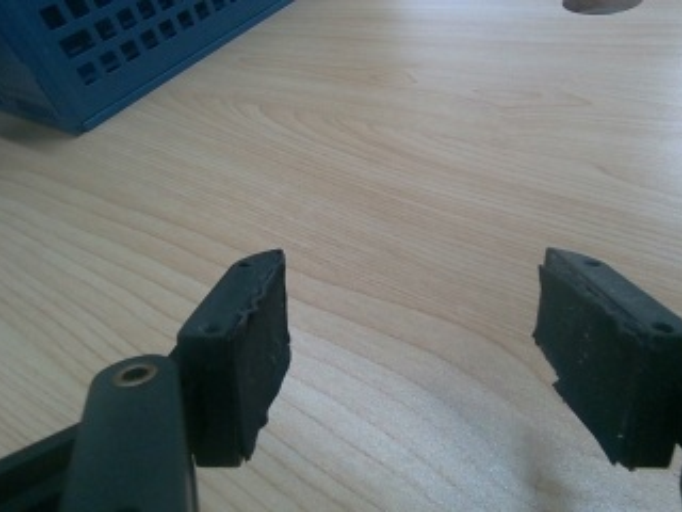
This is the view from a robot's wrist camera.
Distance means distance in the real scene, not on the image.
Operator: distance between the spot at (452, 167) and the spot at (173, 205)? Reply in plain English.
Robot: It comes to 14.0 cm.
Operator: What's the range from the camera to the spot at (452, 167)? Reply in plain English.
Robot: Roughly 21.2 cm from the viewpoint.
Operator: Quick one: how much further out is the spot at (105, 205) than the spot at (154, 470)? Reply in plain English.
Robot: About 20.5 cm further away.
Operator: I'm trying to figure out if the spot at (52, 242) or the spot at (220, 80) is closer to the camera. Which? Reply in plain English.
Robot: Looks like the spot at (52, 242).
Operator: Compute the depth of the spot at (173, 205) in camera coordinates. Reply in plain English.
Robot: Approximately 24.1 cm.
Operator: Measure the spot at (220, 80) to the spot at (224, 325), straight line. Reply in plain English.
Robot: approx 31.3 cm
Operator: Where along the depth axis is the spot at (224, 325), counting from the camera? Reply in plain English.
Robot: Around 7.1 cm.
